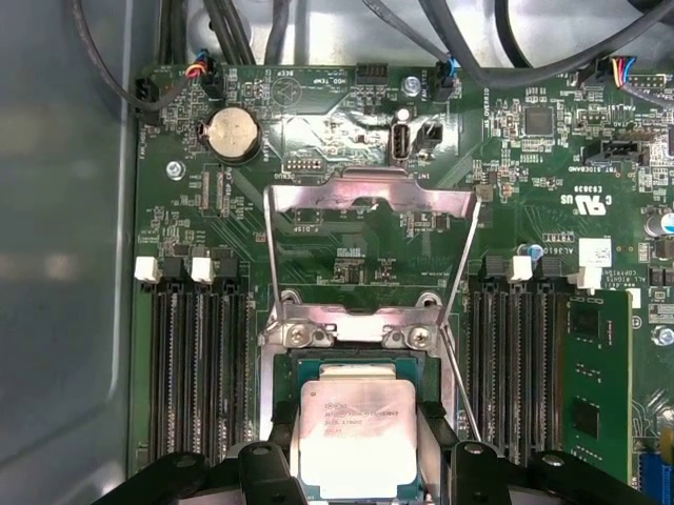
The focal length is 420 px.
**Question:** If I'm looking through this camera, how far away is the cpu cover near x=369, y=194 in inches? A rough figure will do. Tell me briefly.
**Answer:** About 6 inches from the camera.

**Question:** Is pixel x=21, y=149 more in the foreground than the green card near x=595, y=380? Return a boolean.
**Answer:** true

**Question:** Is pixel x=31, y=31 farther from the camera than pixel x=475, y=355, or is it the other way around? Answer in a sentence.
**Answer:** Pixel x=475, y=355 lies farther out.

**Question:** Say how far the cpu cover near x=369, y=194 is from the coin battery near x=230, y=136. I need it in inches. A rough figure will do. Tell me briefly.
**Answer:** About 2 inches apart.

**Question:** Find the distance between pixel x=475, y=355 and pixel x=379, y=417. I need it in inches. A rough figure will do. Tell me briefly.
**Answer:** Looks like 2 inches.

